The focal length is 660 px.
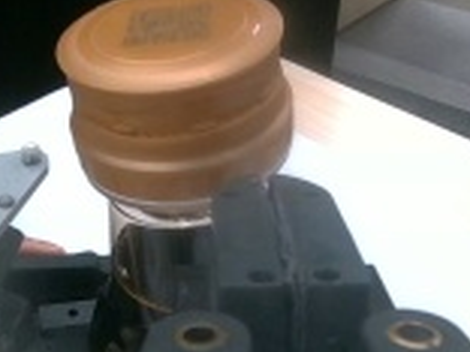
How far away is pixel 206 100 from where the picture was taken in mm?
112

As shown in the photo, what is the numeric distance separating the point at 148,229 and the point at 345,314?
0.045 m

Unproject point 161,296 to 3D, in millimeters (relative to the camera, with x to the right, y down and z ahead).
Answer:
(-14, 23, 124)

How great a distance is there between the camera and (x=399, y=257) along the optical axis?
39.7 centimetres

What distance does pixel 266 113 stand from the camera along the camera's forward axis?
0.349ft

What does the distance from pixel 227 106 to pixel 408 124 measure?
0.435 metres

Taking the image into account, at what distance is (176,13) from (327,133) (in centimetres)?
40.4

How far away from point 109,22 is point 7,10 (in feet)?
3.451

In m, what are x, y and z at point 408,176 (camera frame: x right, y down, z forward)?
(0.124, 0.000, 0.476)

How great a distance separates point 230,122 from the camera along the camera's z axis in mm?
117

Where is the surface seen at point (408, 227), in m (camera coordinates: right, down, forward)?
(0.109, 0.033, 0.418)

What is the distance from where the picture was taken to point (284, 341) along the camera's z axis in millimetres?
81

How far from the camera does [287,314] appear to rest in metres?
0.080

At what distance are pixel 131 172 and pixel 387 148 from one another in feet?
1.357

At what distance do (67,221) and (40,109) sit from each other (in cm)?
15.4

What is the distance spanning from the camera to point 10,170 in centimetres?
14.7

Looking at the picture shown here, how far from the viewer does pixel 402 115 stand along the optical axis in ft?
1.762

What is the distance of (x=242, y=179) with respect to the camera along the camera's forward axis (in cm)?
10.6
